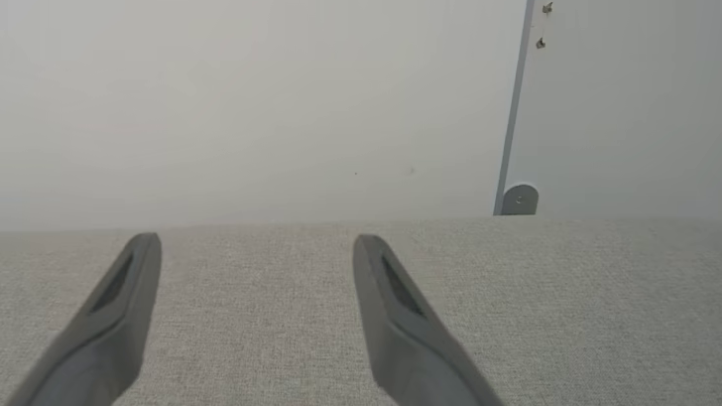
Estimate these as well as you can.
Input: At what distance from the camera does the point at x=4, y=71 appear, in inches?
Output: about 18.6 inches
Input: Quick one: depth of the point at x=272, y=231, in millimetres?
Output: about 398 millimetres
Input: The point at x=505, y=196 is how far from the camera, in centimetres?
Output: about 68.7 centimetres
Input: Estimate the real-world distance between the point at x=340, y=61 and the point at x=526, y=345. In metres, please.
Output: about 0.337 metres
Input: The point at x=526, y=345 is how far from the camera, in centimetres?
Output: about 29.7 centimetres
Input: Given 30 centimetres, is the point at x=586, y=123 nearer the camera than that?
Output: no
